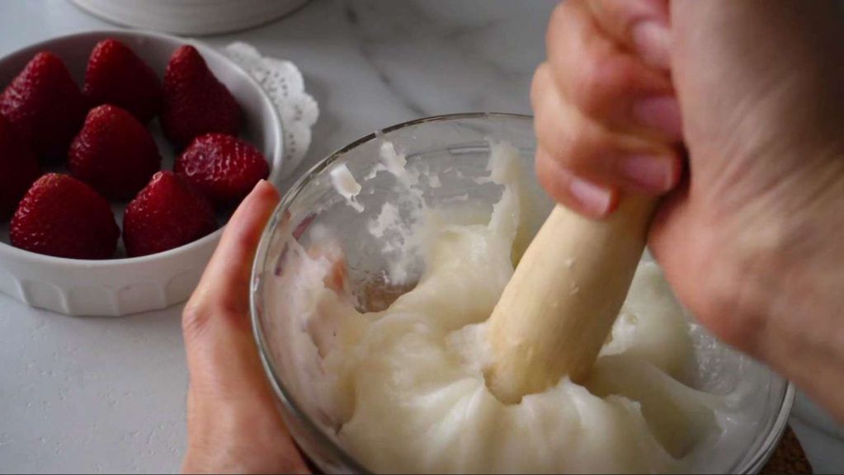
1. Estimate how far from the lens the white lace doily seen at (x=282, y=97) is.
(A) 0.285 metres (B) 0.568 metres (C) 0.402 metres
B
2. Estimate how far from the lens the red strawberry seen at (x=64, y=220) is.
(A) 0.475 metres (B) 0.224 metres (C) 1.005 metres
A
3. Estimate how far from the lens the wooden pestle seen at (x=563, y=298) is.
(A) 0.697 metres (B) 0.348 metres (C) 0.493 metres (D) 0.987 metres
B
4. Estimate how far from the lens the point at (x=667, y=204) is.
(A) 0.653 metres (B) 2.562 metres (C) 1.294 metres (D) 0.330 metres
D
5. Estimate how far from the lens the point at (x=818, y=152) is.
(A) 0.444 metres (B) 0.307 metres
B
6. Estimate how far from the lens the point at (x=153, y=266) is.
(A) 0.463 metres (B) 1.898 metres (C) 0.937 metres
A
